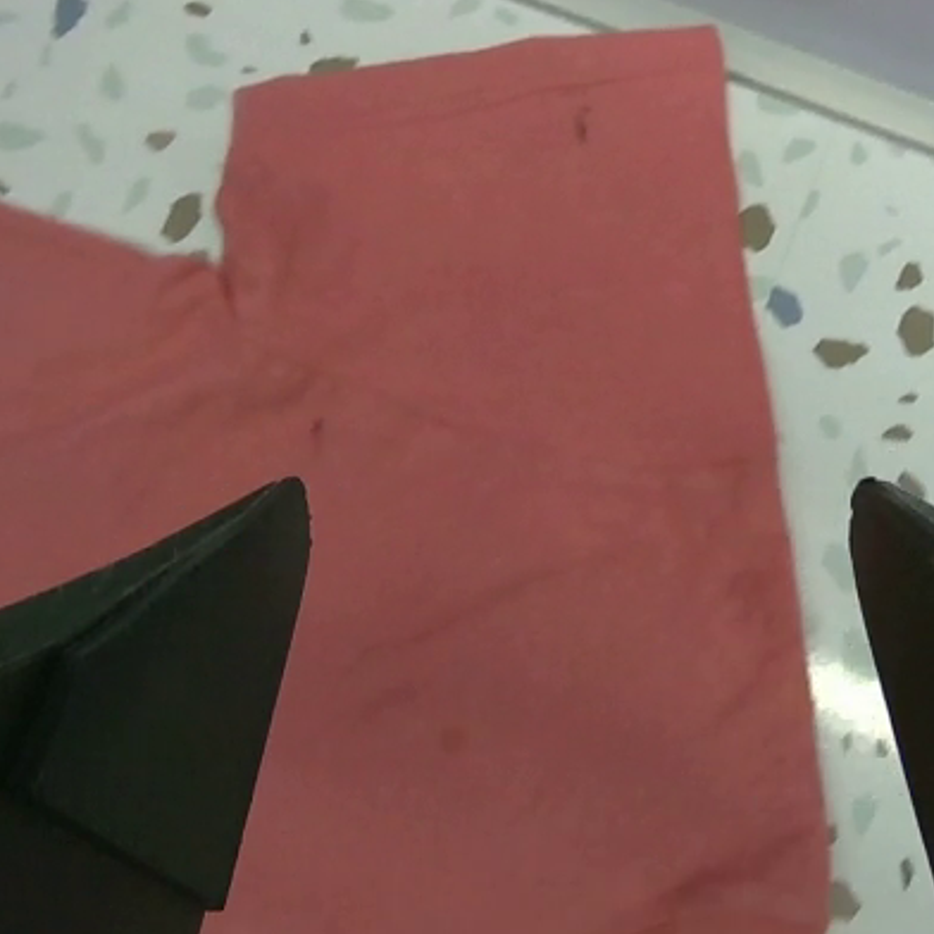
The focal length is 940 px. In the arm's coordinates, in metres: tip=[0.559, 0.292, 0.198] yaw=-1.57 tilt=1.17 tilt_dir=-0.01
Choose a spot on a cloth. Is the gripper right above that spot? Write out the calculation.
Cloth: pixel (475, 322)
Spot straight below the gripper: (570, 596)
Error right in the image ≈ -0.035 m
Error up in the image ≈ 0.097 m
Image right, in the arm's axes = (cos(yaw), sin(yaw)) = (cos(-1.57), sin(-1.57)) = (0.001, -1.000)
Image up, in the arm's axes = (-sin(yaw), cos(yaw)) = (1.000, 0.001)
Move = error right × image right + error up × image up = -0.035 × (0.001, -1.000) + 0.097 × (1.000, 0.001) = (0.097, 0.035) m
Goal = tip + move = (0.559, 0.292) + (0.097, 0.035) = (0.656, 0.327) m
Distance to move = √(0.097² + 0.035²) = 0.103 m
Lined up (within 0.02 m)? 0.103 ≥ 0.02, so no
